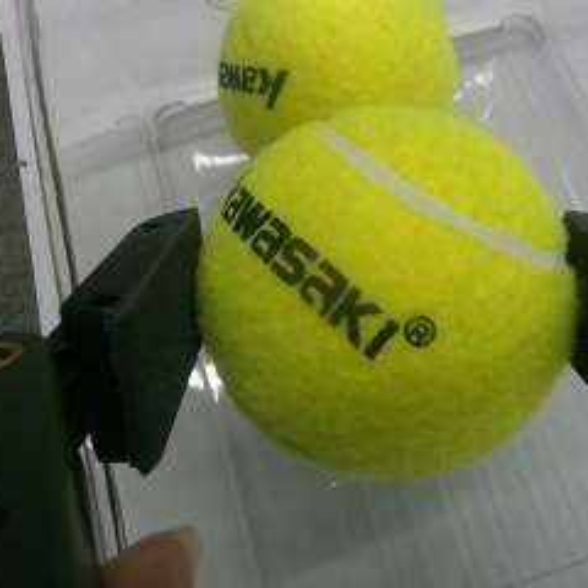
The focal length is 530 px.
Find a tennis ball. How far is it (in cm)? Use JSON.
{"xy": [385, 282], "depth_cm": 8.2}
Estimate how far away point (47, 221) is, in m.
0.178
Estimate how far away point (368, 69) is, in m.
0.118
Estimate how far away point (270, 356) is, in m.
0.088
